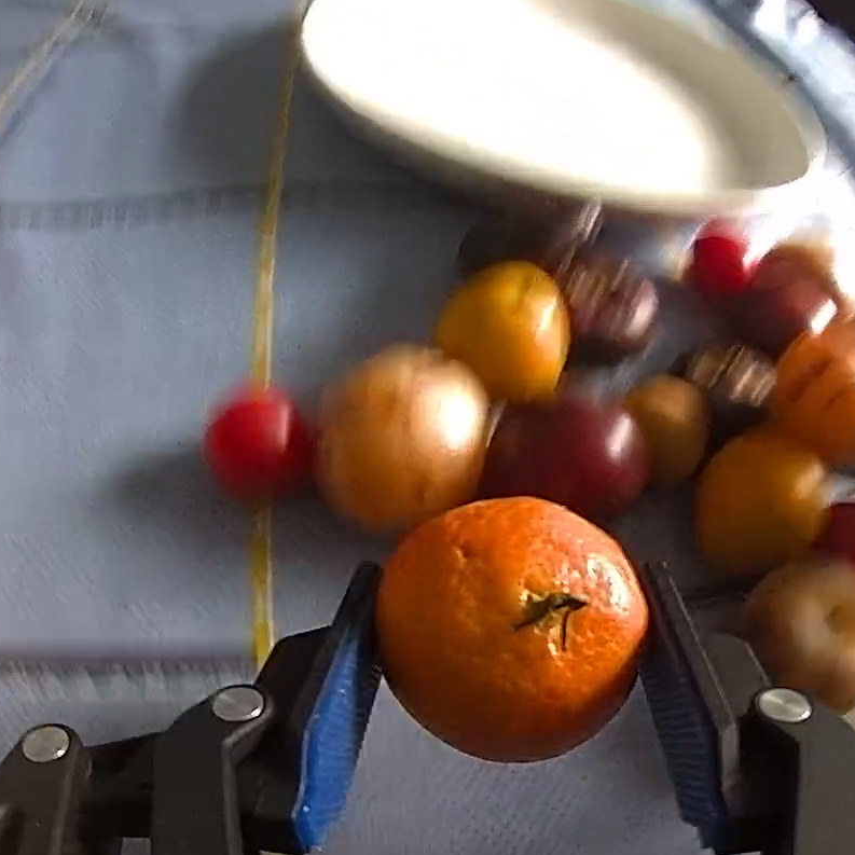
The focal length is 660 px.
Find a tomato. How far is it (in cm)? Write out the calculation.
Position in the image: (258, 442)
Endpoints: (242, 394), (274, 495)
Apparent size = √((274 − 242)² + (495 − 394)²) = 106 px
Physical size ≈ 2.6 cm
Depth = focal length × physical size ÷ apparent size = 660 × 2.6 ÷ 106 = 16.2 cm
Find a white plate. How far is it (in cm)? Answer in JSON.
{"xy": [485, 68], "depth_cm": 30.8}
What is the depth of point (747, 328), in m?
0.211
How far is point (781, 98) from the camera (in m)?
0.317
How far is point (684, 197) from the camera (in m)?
0.217
